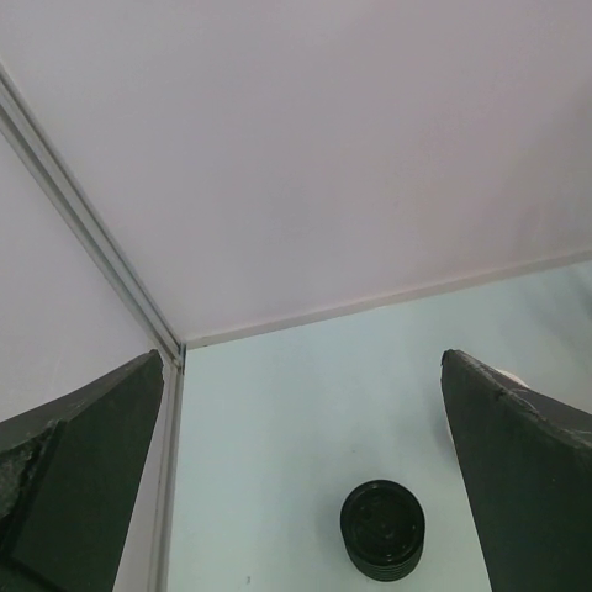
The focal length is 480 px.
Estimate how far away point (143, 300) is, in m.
0.769
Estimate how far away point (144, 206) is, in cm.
66.7
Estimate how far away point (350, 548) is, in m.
0.501
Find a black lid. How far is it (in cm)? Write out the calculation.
Position in the image: (381, 521)
Opposite edges: (344, 538), (423, 522)
Span in pixels = sqrt((423 - 344)**2 + (538 - 522)**2) = 81 px
Physical span ~ 8.5 cm
Distance from the camera = focal length * physical span / span in pixels = 480 * 8.5 / 81 = 50.4 cm
